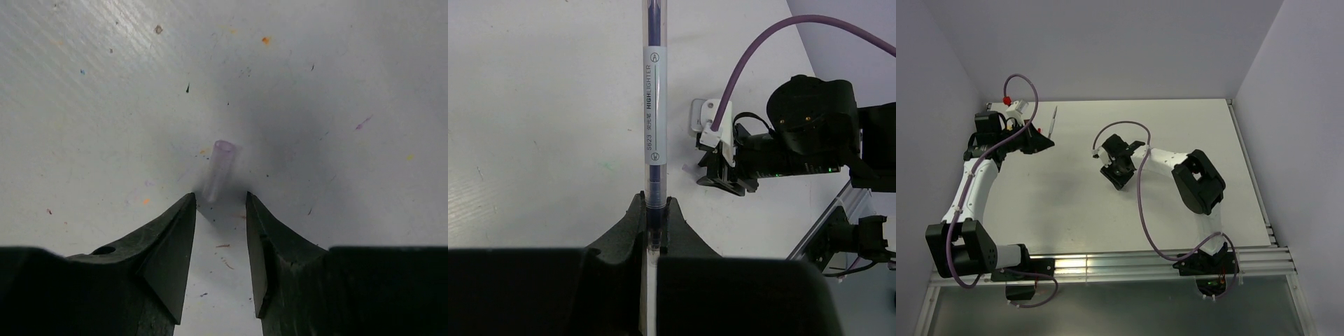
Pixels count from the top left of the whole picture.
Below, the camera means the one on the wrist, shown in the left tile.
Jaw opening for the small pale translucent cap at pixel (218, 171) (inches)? 0.4 inches
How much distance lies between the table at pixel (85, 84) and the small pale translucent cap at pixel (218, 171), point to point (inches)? 2.9 inches
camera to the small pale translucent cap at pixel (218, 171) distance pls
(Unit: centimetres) 14.3 centimetres
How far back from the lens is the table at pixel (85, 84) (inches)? 4.8 inches
